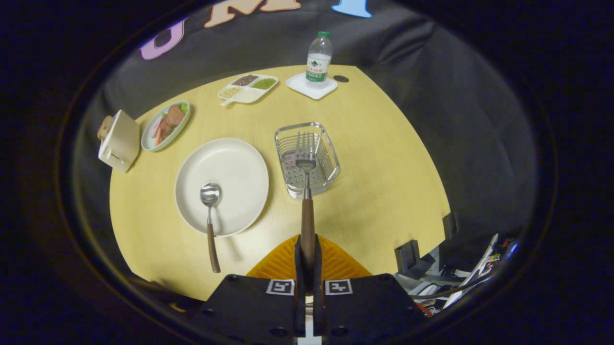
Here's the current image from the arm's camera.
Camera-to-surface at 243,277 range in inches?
2.5
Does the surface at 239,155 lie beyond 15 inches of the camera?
No.
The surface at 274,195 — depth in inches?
11.3
